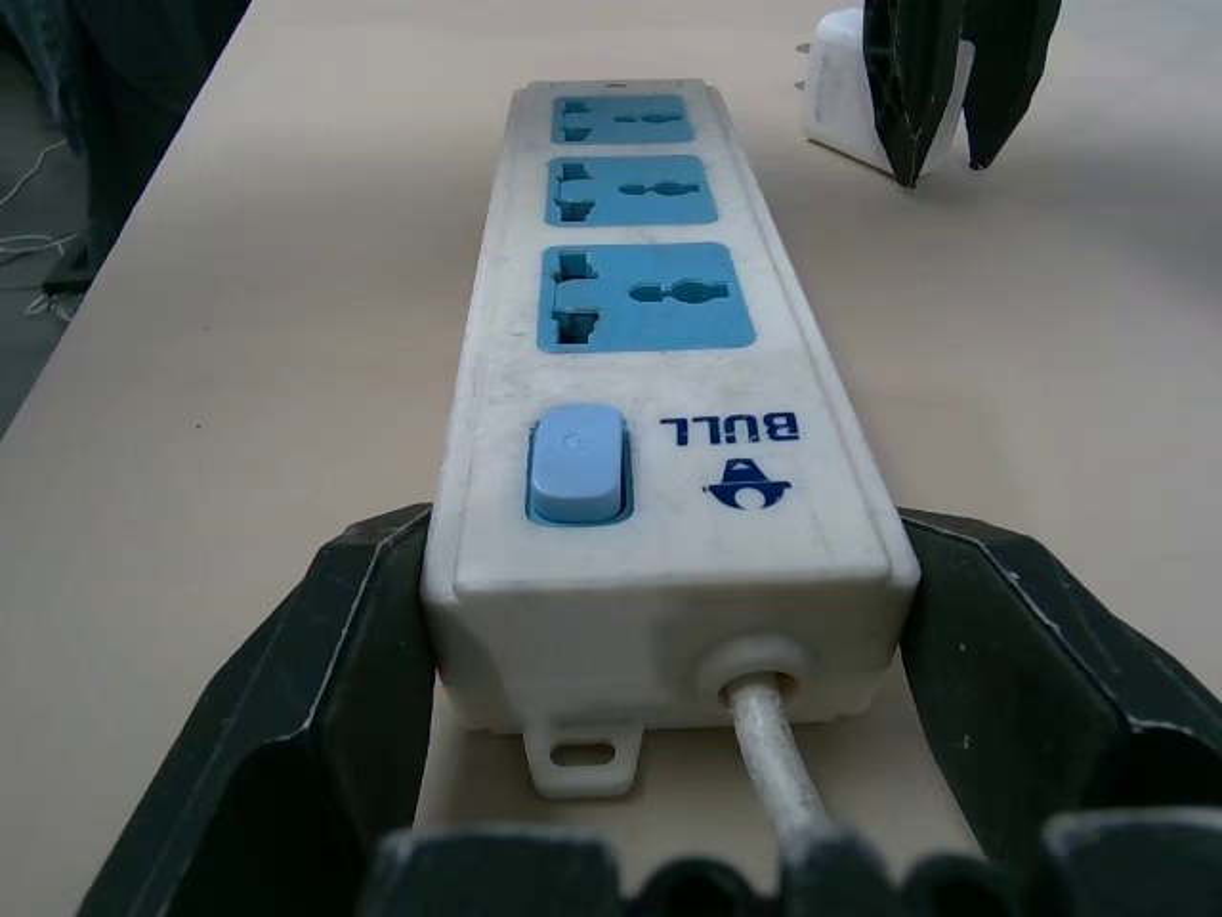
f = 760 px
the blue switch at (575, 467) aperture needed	1.1cm.
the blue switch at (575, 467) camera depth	8.4cm.
